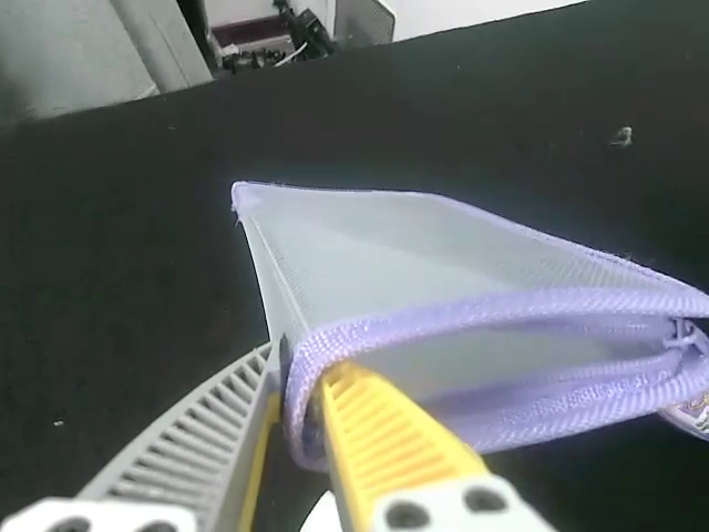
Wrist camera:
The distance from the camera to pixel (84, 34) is 0.434 meters.
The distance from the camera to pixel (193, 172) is 0.352 meters.
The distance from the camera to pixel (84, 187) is 0.340 meters.
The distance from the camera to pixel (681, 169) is 0.366 meters.
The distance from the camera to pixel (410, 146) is 0.374 meters.
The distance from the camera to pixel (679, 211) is 0.341 meters.
